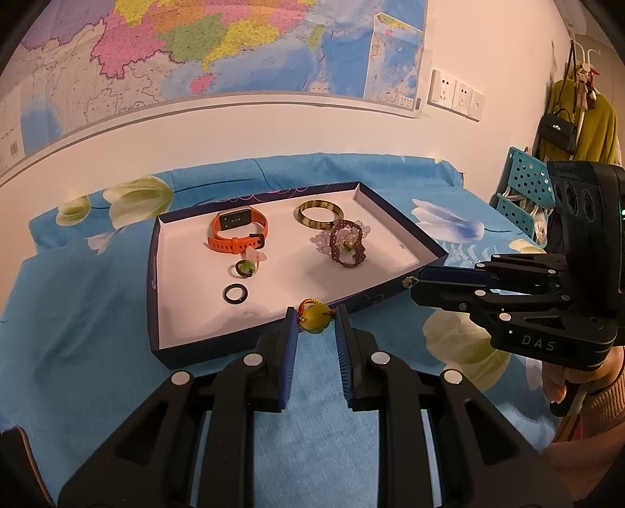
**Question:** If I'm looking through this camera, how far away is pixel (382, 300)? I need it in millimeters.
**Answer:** About 225mm.

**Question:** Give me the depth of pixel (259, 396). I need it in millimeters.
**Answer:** About 66mm.

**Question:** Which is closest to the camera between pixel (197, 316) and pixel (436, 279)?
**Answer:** Pixel (436, 279).

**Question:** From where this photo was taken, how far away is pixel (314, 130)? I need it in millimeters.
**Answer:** About 381mm.

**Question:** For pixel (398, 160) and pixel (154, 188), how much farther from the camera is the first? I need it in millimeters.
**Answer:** About 172mm.

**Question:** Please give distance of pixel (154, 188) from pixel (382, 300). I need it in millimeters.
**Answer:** About 354mm.

